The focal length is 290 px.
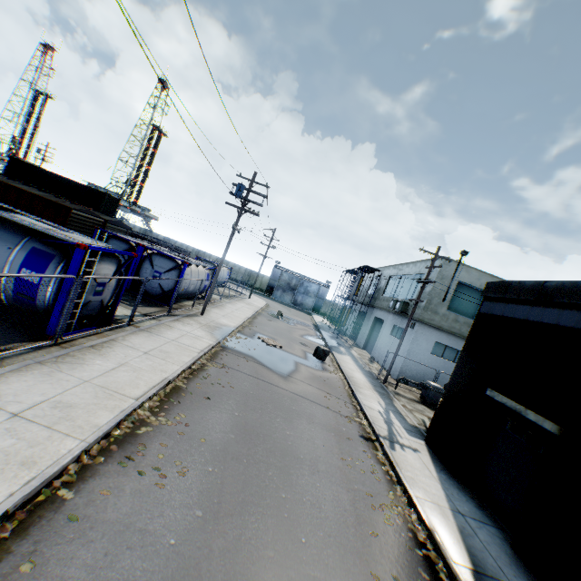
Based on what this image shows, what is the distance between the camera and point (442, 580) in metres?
5.76

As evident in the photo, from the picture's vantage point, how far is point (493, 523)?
8086mm

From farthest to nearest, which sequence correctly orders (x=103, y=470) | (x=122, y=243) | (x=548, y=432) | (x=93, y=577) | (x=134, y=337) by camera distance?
1. (x=122, y=243)
2. (x=134, y=337)
3. (x=548, y=432)
4. (x=103, y=470)
5. (x=93, y=577)

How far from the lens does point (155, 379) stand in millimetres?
8727

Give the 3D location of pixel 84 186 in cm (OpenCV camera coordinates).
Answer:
(-2420, -1223, 3419)

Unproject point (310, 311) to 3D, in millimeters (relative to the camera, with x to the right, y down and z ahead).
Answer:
(3804, 4158, 56625)

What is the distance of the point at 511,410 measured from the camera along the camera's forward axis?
9305 millimetres

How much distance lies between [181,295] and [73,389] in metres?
13.0

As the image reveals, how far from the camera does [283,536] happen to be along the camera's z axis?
17.6 feet

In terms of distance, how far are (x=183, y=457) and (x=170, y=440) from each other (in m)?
0.58

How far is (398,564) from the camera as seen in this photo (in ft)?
18.8

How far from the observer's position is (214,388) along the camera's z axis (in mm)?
10125

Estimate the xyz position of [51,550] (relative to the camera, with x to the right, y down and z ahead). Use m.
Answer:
(-3.15, 3.42, 3.82)

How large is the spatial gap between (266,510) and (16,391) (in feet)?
18.8

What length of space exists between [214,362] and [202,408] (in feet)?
12.8

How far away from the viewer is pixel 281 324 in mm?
29250

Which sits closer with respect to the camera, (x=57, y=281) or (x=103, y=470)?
(x=103, y=470)

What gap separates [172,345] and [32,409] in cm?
622

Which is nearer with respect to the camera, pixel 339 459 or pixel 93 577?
pixel 93 577

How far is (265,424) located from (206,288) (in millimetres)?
16902

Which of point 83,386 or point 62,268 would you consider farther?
point 62,268

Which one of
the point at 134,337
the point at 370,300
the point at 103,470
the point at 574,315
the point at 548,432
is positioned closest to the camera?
the point at 103,470

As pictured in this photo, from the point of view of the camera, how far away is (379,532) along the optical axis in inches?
251
